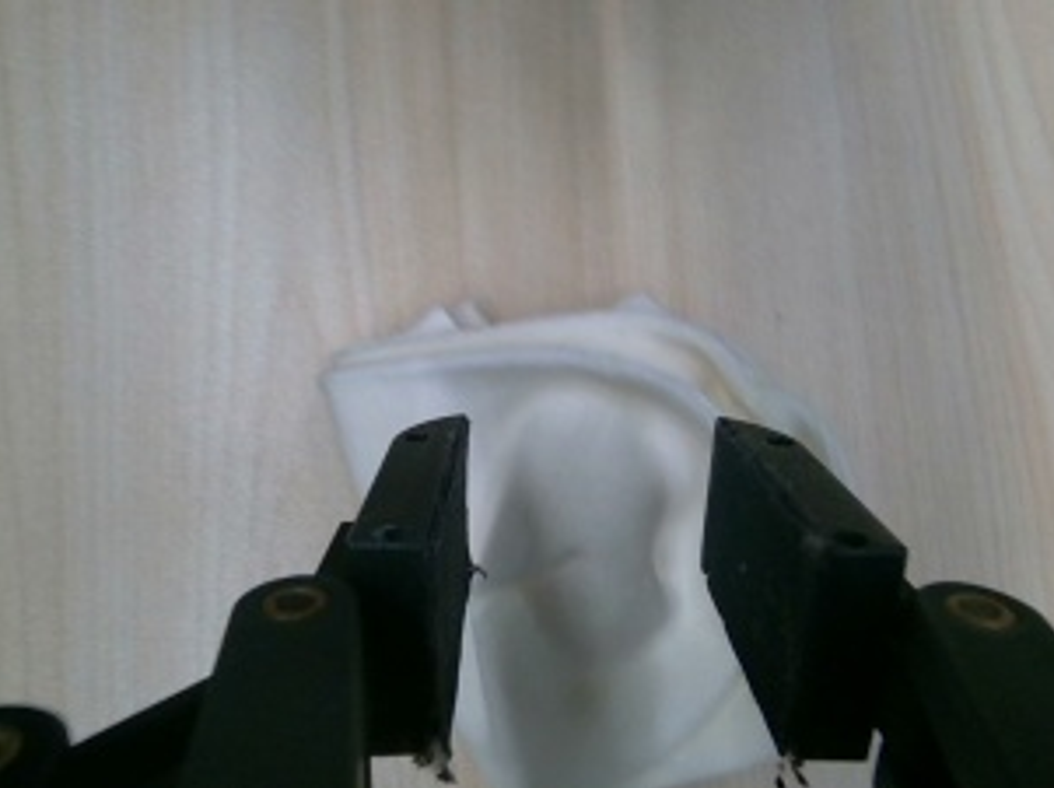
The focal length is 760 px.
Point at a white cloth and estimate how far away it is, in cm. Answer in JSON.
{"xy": [611, 712], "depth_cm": 13.3}
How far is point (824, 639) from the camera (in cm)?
6.8
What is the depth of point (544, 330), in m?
0.130
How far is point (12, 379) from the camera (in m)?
0.157
